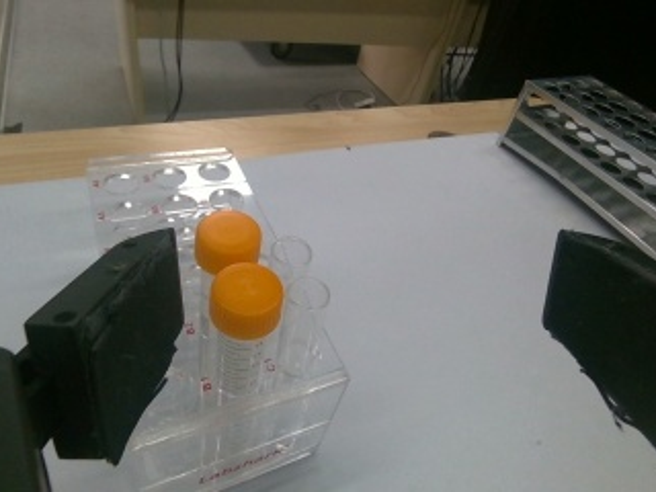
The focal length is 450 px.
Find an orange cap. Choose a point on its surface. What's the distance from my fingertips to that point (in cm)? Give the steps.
Where the fingertips would meet: at (356, 254), depth ≈ 11.2 cm
Orange cap: at (247, 292), depth ≈ 12.4 cm
Ahead = object depth - fingertip depth = 12.4 - 11.2 = 1.2 cm
Right of the fingertips ≈ -2.9 cm
Down from the fingertips ≈ 1.1 cm
Total distance = √(ahead² + right² + down²) = √(1.2² + (-2.9)² + 1.1²) = 3.3 cm
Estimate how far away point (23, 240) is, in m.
0.276
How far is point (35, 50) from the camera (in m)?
1.865
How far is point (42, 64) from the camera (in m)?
1.791
